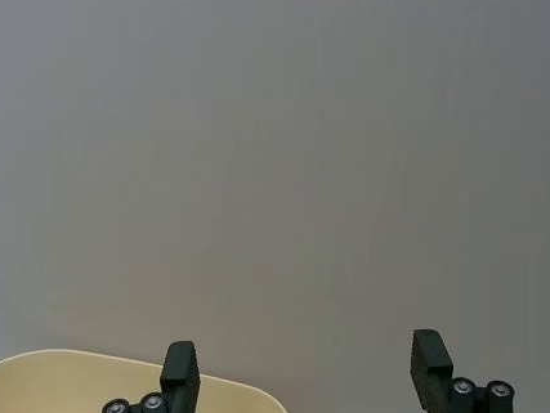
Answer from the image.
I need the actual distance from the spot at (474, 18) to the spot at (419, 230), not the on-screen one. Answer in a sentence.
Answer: From the spot at (474, 18) to the spot at (419, 230) it is 10.8 cm.
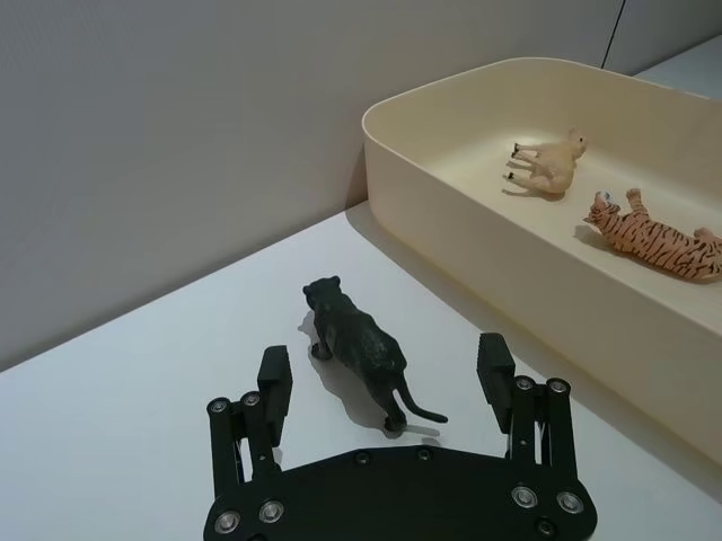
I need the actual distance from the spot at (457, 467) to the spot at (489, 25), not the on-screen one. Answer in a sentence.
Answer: From the spot at (457, 467) to the spot at (489, 25) it is 35.8 cm.
